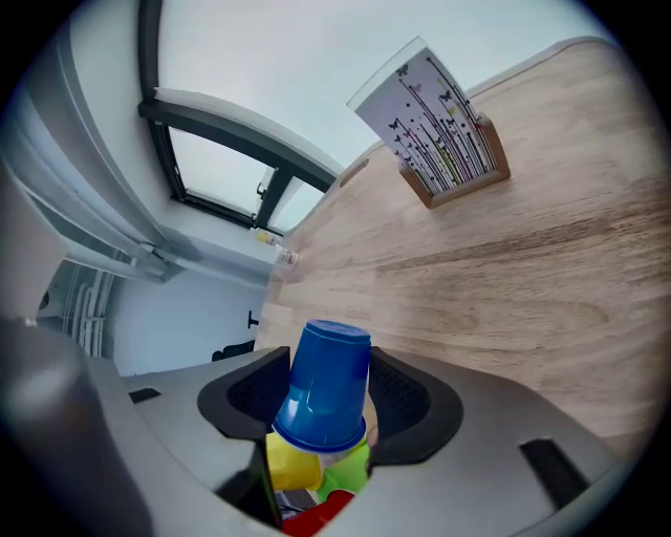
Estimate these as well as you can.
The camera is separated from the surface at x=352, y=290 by 249mm.
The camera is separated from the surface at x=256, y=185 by 965mm.
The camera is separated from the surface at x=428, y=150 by 120mm.
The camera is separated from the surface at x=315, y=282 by 370mm.
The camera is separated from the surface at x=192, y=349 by 1596mm.
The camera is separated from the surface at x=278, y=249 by 505mm.
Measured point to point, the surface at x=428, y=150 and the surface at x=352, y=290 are 207mm apart.
